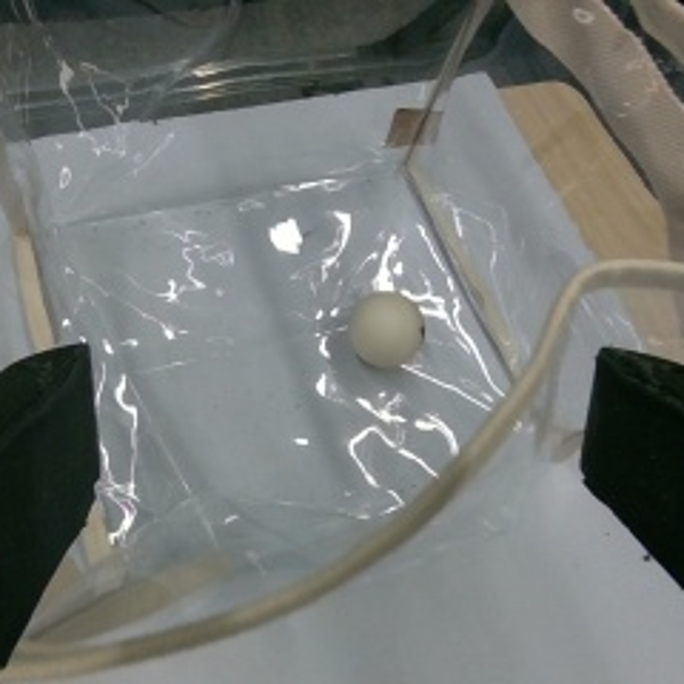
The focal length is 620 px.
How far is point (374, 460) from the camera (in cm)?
31.9
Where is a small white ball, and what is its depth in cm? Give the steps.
Position in the image: (386, 332)
Edge pixels: (386, 292), (386, 369)
Apparent size = 369 - 292 = 77 px
Physical size ≈ 4.3 cm
Depth = focal length · physical size / apparent size = 620 · 4.3 / 77 = 34.6 cm
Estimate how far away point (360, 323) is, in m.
0.34
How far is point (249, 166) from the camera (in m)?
0.39
